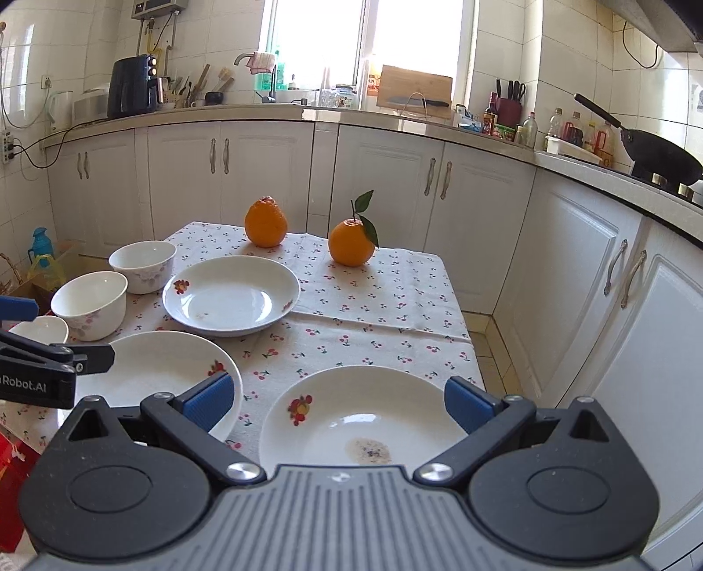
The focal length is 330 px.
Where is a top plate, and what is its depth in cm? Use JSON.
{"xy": [233, 296], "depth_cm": 45.1}
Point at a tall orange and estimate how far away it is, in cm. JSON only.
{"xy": [264, 221], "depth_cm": 57.8}
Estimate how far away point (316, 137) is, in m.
1.091
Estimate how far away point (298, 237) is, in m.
0.673
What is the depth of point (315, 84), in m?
1.427
